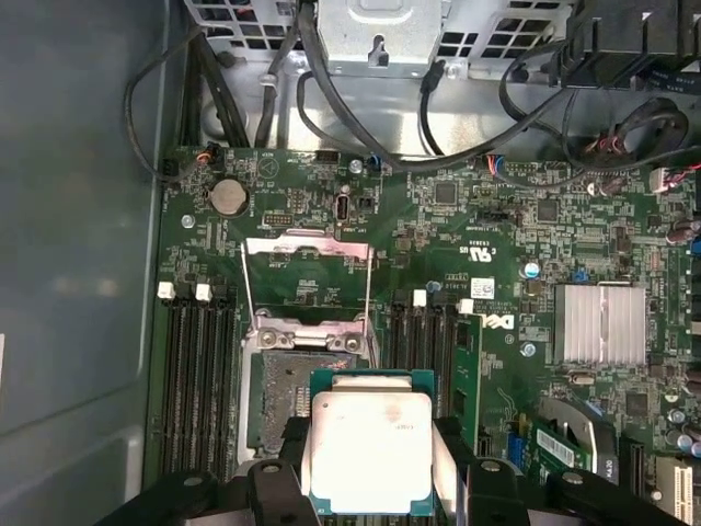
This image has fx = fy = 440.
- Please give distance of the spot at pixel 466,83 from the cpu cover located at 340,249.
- approximately 13.0 cm
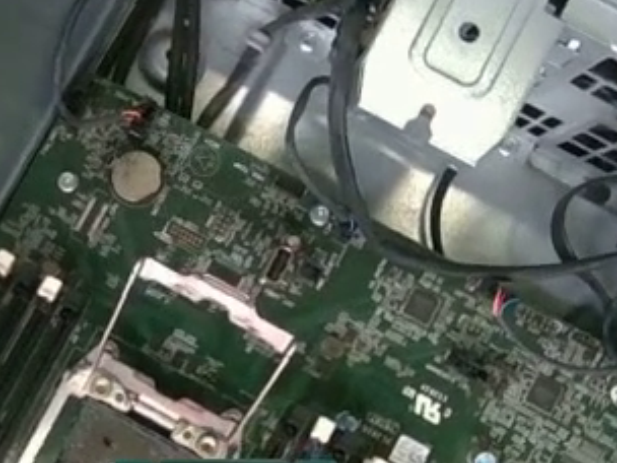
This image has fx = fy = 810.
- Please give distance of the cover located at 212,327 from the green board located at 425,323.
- approximately 8.4 cm
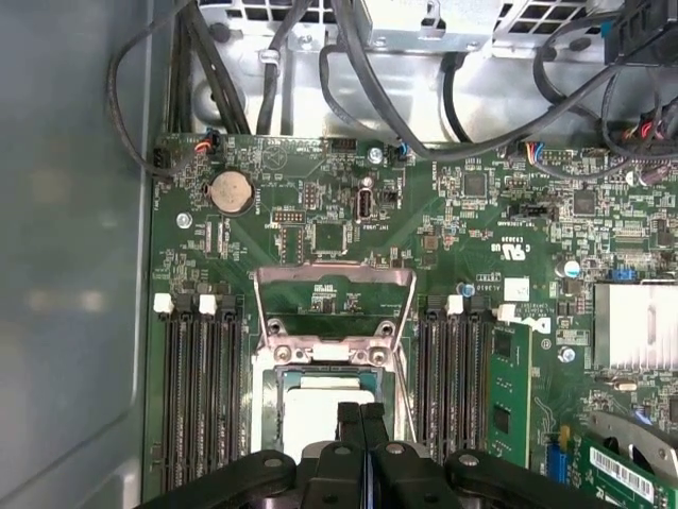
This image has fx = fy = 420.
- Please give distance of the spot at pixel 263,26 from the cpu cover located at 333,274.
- approximately 13.9 cm
